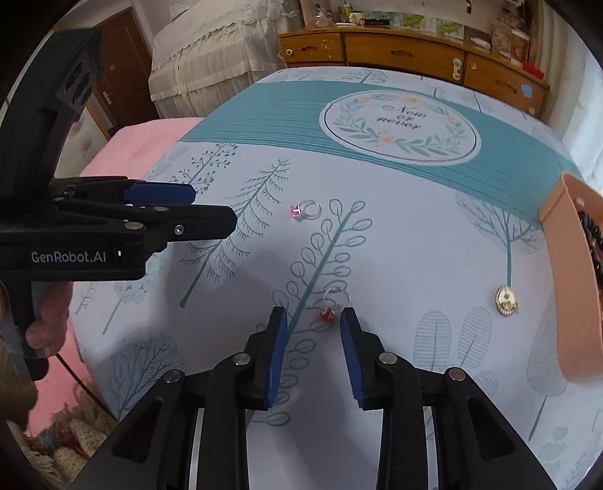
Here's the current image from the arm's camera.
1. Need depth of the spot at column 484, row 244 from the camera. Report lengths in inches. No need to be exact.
That's 5 in.
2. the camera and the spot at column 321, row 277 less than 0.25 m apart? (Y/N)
Y
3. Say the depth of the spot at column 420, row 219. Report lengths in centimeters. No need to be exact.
The spot at column 420, row 219 sits about 14 cm away.
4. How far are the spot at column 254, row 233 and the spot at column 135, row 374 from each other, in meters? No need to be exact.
About 0.14 m.
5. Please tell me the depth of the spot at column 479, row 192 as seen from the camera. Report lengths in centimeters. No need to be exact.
Depth: 15 cm.
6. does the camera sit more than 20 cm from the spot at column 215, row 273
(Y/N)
N
